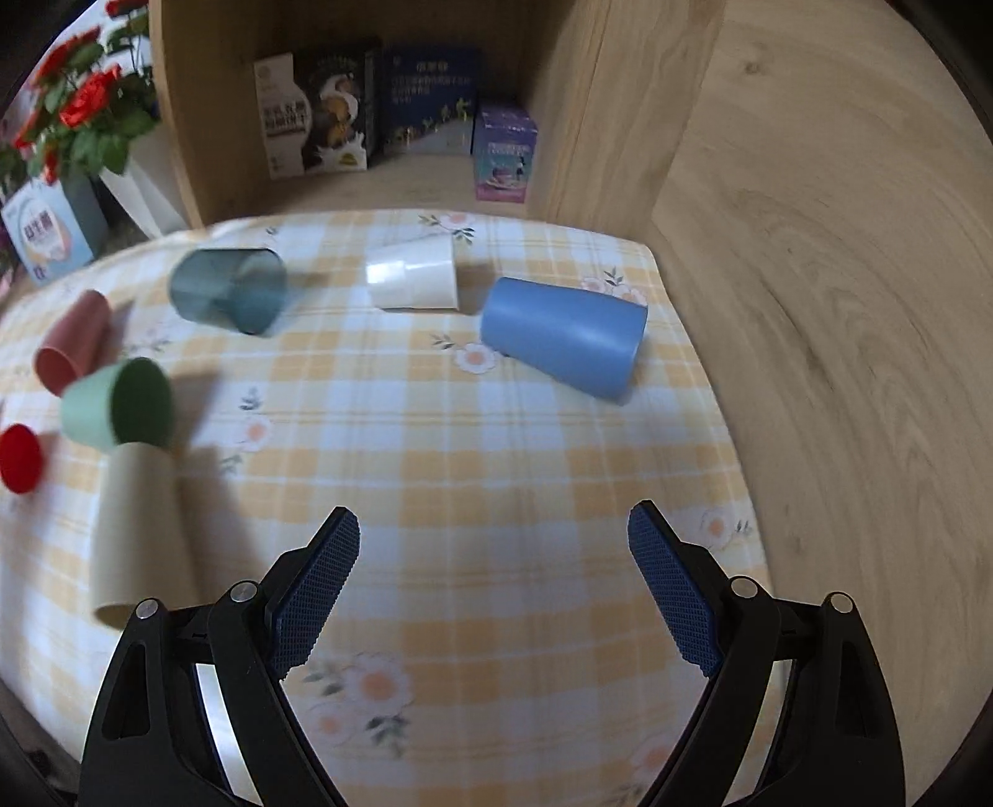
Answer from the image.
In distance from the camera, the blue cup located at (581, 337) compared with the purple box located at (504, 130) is closer.
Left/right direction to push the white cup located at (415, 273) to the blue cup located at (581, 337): right.
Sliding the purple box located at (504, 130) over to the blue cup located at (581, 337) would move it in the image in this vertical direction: down.
